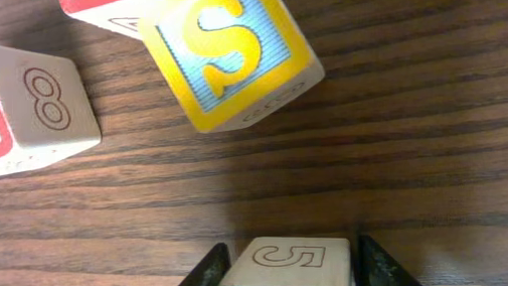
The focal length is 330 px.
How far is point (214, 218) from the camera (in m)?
0.106
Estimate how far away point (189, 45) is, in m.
0.070
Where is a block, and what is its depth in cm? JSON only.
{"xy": [233, 55], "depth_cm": 6.8}
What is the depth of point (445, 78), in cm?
8.8
